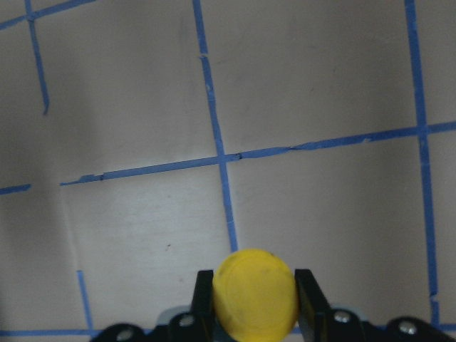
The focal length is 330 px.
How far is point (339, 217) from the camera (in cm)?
40.9
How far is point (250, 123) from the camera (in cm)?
41.6
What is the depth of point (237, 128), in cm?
42.1
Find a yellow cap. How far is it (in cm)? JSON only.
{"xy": [255, 296], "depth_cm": 13.0}
